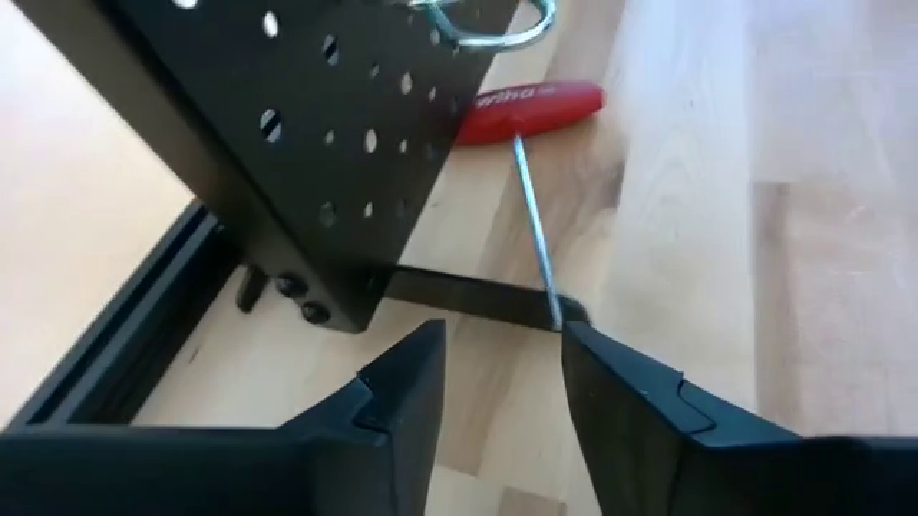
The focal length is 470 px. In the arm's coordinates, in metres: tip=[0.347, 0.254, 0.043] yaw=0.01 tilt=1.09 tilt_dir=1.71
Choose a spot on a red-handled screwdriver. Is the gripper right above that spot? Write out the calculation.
Red-handled screwdriver: pixel (524, 106)
Spot straight below the gripper: (528, 413)
Error right in the image ≈ 0.013 m
Error up in the image ≈ 0.125 m
Image right, in the arm's axes = (cos(yaw), sin(yaw)) = (cos(0.01), sin(0.01)) = (1.000, 0.010)
Image up, in the arm's axes = (-sin(yaw), cos(yaw)) = (-0.010, 1.000)
Move = error right × image right + error up × image up = 0.013 × (1.000, 0.010) + 0.125 × (-0.010, 1.000) = (0.012, 0.125) m
New position = tip + move = (0.347, 0.254) + (0.012, 0.125) = (0.359, 0.379) m
Distance to move = √(0.012² + 0.125²) = 0.126 m
Lined up (within 0.02 m)? 0.126 ≥ 0.02, so no
